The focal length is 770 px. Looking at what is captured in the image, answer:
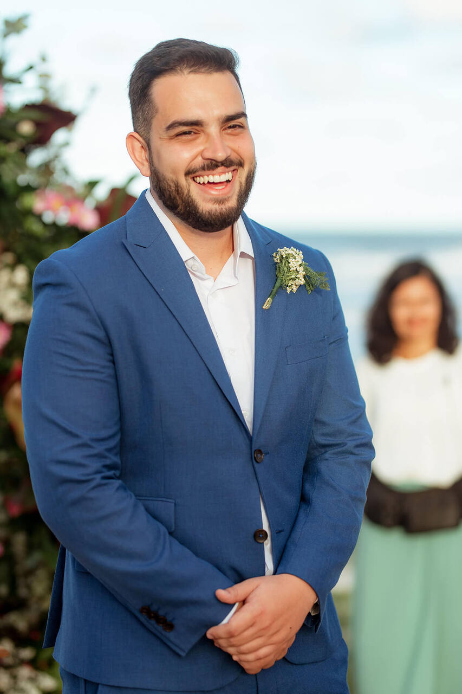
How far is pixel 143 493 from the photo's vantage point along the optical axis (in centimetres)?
165

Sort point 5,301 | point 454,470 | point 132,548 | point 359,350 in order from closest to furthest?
point 132,548 < point 5,301 < point 454,470 < point 359,350

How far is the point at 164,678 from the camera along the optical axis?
160cm

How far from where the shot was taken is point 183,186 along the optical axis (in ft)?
5.61

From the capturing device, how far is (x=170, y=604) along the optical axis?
5.08 ft

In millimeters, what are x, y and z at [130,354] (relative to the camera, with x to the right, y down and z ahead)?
(-211, 17, 1625)

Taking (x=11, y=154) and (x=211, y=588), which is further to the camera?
(x=11, y=154)

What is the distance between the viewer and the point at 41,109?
2.73 meters

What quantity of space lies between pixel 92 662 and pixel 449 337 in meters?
2.74

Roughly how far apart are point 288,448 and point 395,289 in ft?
7.71

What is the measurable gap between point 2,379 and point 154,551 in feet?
4.29

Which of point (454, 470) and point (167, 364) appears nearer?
point (167, 364)

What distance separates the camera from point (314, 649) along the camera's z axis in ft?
5.80

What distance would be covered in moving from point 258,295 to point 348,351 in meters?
0.29

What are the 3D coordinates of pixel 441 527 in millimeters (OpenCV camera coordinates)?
(970, 831, 3564)

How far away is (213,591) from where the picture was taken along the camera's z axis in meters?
1.56

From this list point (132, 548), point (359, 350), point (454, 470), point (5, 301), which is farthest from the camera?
point (359, 350)

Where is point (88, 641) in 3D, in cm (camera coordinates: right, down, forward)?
(-30, 62, 164)

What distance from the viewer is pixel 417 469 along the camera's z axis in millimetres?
3680

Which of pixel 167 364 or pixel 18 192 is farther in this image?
pixel 18 192

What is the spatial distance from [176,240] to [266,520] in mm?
666

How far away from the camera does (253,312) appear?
5.92 feet

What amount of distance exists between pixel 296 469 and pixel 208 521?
0.26m
